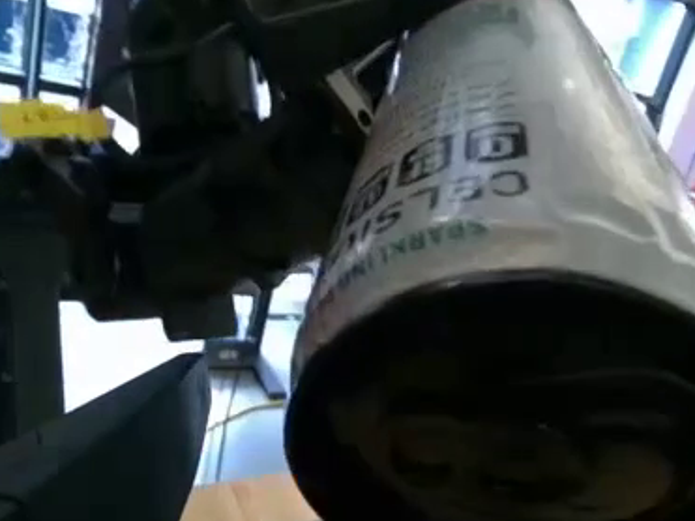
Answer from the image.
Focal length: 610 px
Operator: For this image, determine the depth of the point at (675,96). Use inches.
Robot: 181.1 in
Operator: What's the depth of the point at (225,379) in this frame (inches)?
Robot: 104.7 in
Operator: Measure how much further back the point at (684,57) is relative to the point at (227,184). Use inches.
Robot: 170.8 in
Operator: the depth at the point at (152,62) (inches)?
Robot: 10.3 in
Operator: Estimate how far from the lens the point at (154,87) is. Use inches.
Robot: 10.3 in
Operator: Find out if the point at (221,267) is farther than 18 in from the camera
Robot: No
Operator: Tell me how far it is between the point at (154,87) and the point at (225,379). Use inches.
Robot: 98.7 in
